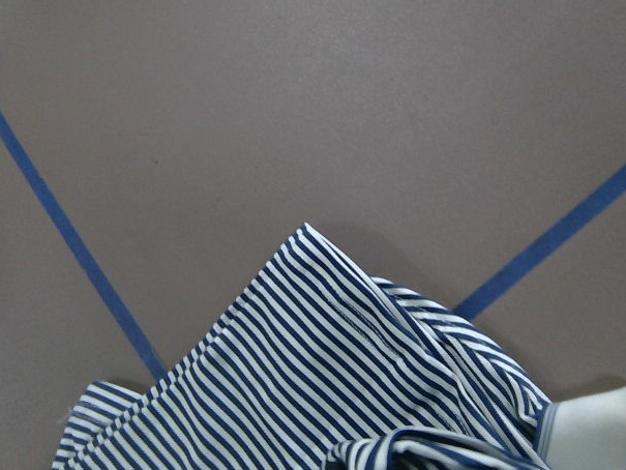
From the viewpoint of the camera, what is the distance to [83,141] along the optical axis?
1.044 feet

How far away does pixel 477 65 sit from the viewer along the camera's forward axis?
0.861 ft

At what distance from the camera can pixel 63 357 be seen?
0.296 m

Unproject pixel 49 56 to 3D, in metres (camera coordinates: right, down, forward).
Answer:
(-0.186, -0.126, 0.337)

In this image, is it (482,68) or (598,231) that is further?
(482,68)

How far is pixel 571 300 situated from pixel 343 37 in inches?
7.54

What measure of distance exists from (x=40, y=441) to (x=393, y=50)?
31.5cm

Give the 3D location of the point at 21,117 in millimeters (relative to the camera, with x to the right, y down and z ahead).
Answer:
(-204, -82, 334)

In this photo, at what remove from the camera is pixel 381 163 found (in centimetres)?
26.7

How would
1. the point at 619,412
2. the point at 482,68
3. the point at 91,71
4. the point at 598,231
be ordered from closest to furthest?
the point at 619,412, the point at 598,231, the point at 482,68, the point at 91,71

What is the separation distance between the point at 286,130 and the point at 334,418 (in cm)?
16.2

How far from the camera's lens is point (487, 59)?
10.30 inches

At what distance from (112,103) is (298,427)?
236mm

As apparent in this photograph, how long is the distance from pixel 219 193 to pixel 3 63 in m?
0.204

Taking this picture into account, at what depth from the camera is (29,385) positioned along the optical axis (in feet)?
0.980

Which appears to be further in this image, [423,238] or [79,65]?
[79,65]

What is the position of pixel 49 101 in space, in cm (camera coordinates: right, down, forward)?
(-18.2, -9.2, 33.0)

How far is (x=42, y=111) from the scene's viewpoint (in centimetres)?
33.0

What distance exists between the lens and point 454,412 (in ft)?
0.743

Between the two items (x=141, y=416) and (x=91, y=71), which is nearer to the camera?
(x=141, y=416)

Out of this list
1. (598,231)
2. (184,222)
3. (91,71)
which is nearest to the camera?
(598,231)

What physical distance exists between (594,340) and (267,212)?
0.180 metres

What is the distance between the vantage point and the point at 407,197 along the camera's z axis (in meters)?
0.260
